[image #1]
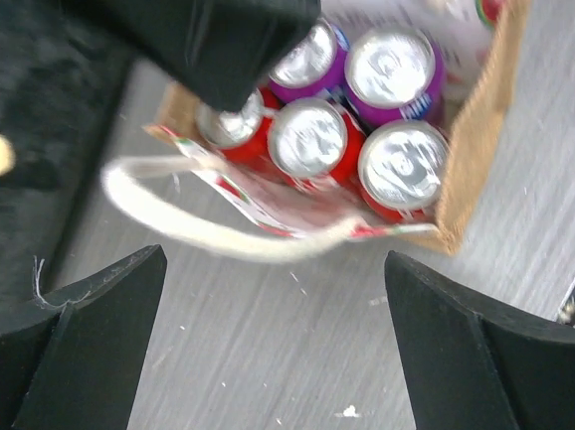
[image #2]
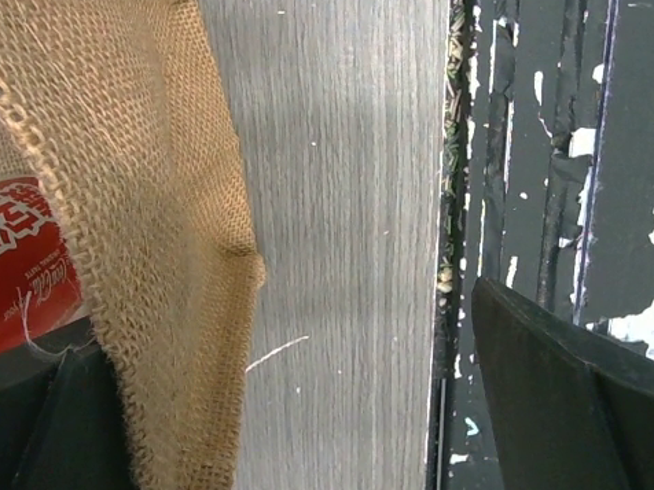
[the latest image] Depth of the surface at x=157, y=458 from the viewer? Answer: 12 centimeters.
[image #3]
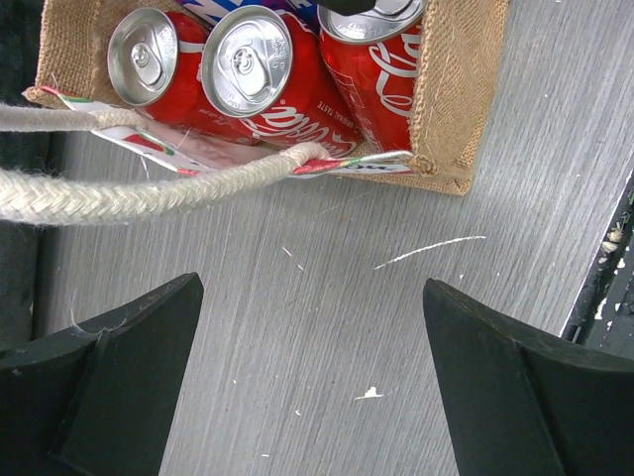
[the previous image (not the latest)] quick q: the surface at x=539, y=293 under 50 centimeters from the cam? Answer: Yes.
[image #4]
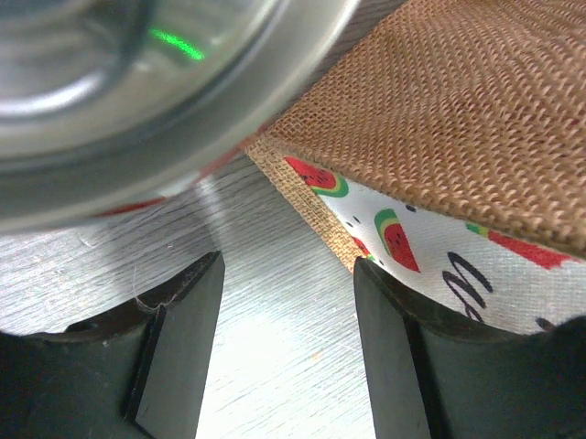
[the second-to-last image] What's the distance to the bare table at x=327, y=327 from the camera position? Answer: 31 centimeters.
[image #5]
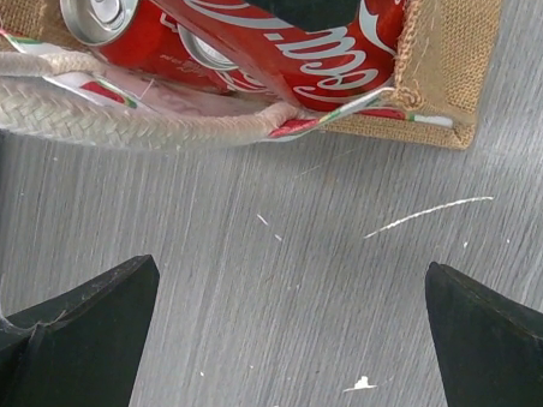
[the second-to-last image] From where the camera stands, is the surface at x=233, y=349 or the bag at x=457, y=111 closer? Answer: The bag at x=457, y=111.
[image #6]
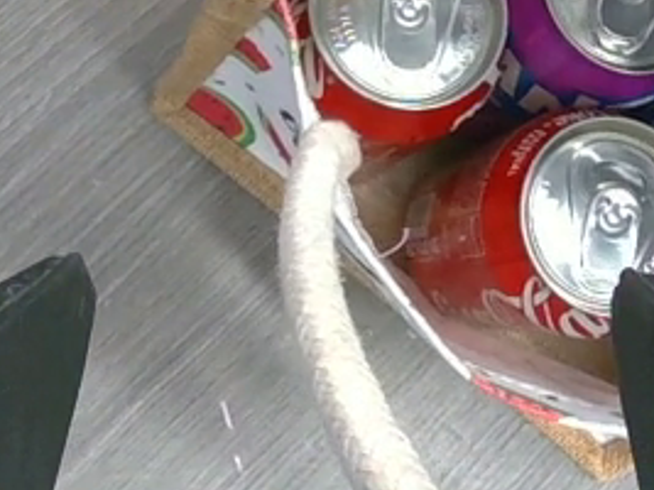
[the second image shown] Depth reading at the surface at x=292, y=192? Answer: 24 centimeters.
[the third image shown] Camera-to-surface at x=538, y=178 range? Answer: 24 centimeters.
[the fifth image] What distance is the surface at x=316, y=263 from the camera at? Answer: 31 centimeters.
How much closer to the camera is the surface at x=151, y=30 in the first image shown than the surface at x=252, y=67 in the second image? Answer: 12 centimeters.
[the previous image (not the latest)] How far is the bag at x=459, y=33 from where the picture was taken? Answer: 24 centimeters.
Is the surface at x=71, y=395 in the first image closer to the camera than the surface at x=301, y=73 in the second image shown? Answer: Yes.
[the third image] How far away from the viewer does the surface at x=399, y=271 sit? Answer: 28 centimeters.
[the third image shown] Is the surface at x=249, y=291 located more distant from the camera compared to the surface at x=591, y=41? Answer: Yes.
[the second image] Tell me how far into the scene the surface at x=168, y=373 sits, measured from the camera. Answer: 13 centimeters.
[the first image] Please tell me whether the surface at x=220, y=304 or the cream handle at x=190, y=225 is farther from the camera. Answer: The surface at x=220, y=304.
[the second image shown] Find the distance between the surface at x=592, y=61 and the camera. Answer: 23 centimeters.
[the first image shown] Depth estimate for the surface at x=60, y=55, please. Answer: 36 centimeters.
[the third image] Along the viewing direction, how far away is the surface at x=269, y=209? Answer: 32 centimeters.
